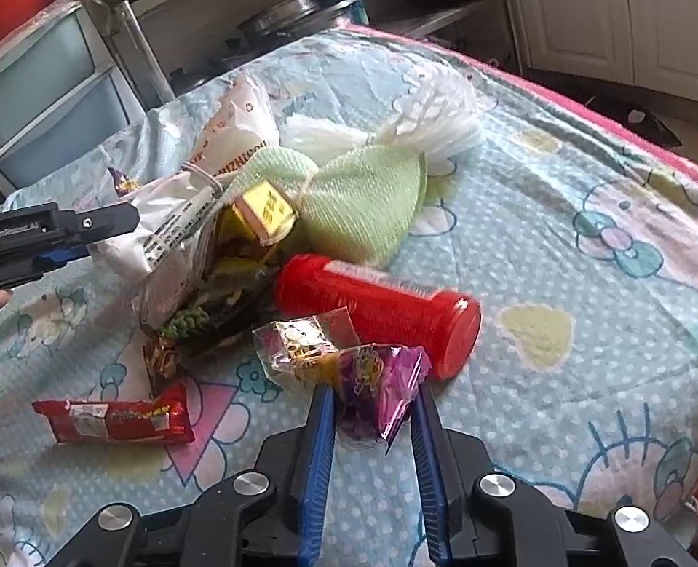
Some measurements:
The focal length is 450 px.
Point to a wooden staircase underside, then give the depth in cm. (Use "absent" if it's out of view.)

absent

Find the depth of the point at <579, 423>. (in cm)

13

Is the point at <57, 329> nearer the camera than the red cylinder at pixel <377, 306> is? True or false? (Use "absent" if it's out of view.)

false

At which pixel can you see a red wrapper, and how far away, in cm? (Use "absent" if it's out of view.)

<115, 419>, 19 cm

